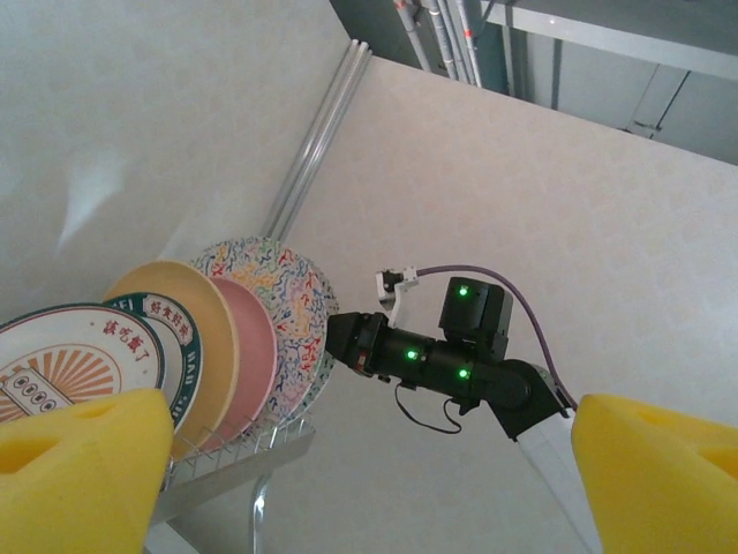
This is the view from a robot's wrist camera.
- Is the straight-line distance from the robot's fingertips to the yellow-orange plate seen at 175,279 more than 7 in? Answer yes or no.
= Yes
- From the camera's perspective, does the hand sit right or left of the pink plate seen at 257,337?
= right
